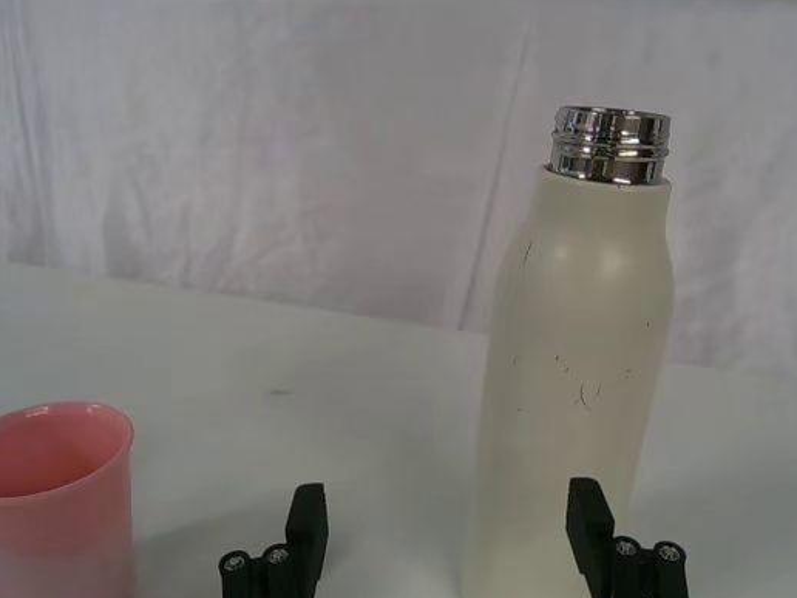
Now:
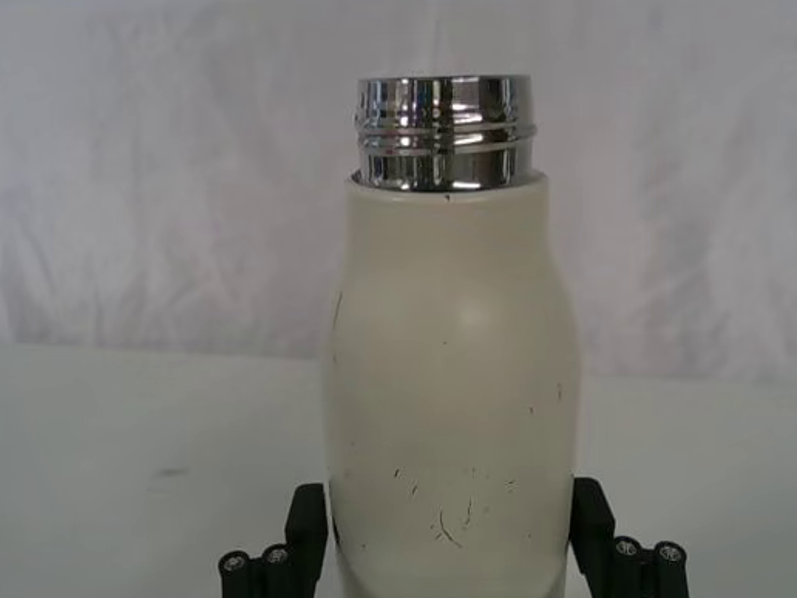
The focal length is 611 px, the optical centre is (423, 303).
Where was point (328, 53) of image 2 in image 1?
[427, 53]
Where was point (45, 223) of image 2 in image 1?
[152, 175]
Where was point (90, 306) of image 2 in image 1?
[181, 253]
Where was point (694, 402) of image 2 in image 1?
[713, 384]
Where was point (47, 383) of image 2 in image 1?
[156, 313]
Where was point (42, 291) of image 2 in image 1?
[140, 235]
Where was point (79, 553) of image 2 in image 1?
[218, 442]
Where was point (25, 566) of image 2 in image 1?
[177, 446]
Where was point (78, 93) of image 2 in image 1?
[199, 64]
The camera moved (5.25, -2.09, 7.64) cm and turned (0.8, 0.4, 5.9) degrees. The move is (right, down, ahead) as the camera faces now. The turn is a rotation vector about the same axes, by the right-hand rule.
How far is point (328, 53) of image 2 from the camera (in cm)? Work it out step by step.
Match in image 1: (427, 53)
Lens distortion: small
Without the rotation = (427, 53) rotated by (-0.8, -0.4, -5.9) degrees = (398, 64)
Disparity in x = 398 − 328 = 70 px
Pixels from centre = 398 − 423 = -25 px
Depth = (focal length × move right − pixels from centre × move ahead) / disparity = (611 × 5.25 − (-25) × 7.64) / 70 = (3207.75 − (-191)) / 70 = 3398.75 / 70 = 48.6 cm
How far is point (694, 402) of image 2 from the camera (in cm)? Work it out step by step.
Match in image 1: (713, 384)
Lens distortion: small
Without the rotation = (713, 384) rotated by (-0.8, -0.4, -5.9) degrees = (715, 362)
Disparity in y = 362 − 402 = -40 px
Pixels from centre = 362 − 303 = 59 px
Depth = (focal length × move down − pixels from centre × move ahead) / disparity = (611 × (-2.09) − 59 × 7.64) / (-40) = (-1276.99 − 450.76) / (-40) = -1727.75 / (-40) = 43.2 cm
